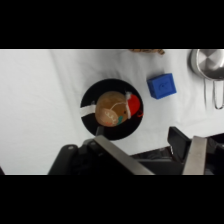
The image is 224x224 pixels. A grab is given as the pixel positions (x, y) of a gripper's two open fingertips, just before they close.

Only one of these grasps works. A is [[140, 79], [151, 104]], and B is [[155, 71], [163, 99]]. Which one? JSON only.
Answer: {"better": "B", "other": "slips"}

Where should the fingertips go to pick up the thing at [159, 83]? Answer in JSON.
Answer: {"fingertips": [[156, 72], [163, 99]]}

